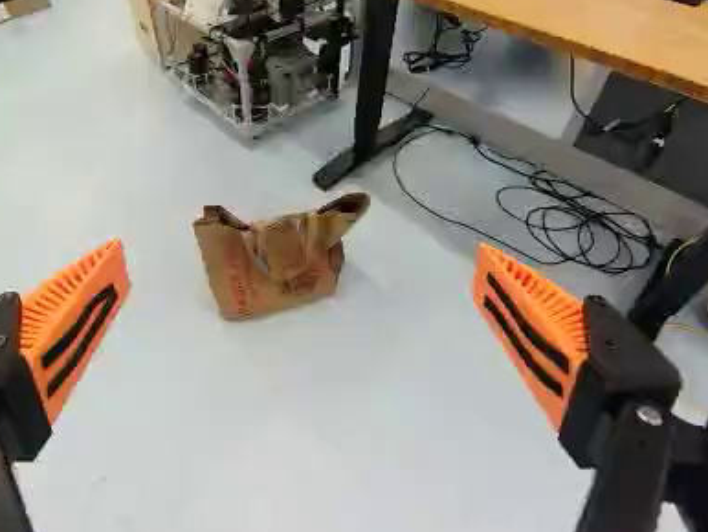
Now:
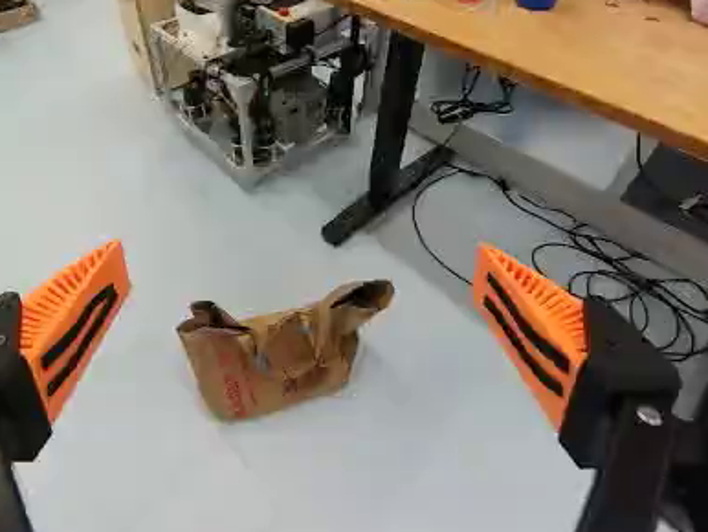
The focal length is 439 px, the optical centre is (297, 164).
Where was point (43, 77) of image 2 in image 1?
[56, 56]
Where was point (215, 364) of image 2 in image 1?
[223, 261]
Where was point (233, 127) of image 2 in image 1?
[234, 89]
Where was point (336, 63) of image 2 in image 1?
[325, 38]
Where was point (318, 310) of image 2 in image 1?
[307, 217]
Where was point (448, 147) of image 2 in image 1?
[424, 109]
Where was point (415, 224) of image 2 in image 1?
[395, 172]
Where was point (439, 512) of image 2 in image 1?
[409, 383]
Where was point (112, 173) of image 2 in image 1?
[125, 134]
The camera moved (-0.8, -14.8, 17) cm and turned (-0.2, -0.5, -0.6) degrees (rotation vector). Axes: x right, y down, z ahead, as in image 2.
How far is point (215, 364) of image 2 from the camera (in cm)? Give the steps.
Same point in image 1: (223, 261)
Lens distortion: small
With the camera's turn undone = (223, 261) rotated by (0.2, 0.5, 0.6) degrees = (226, 258)
Shift in y = 258 - 364 = -106 px
Pixels from centre = 258 - 164 = 94 px
Depth = (focal length × move down - pixels from centre × move ahead) / shift = (439 × (-14.8) - 94 × 17) / (-106) = (-6497.2 - 1598) / (-106) = -8095.2 / (-106) = 76.4 cm
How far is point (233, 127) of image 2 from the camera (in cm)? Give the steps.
Same point in image 1: (234, 89)
Lens distortion: small
With the camera's turn undone = (234, 89) rotated by (0.2, 0.5, 0.6) degrees = (239, 87)
Shift in y = 87 - 127 = -40 px
Pixels from centre = 87 - 164 = -77 px
Depth = (focal length × move down - pixels from centre × move ahead) / shift = (439 × (-14.8) - (-77) × 17) / (-40) = (-6497.2 - (-1309)) / (-40) = -5188.2 / (-40) = 129.7 cm
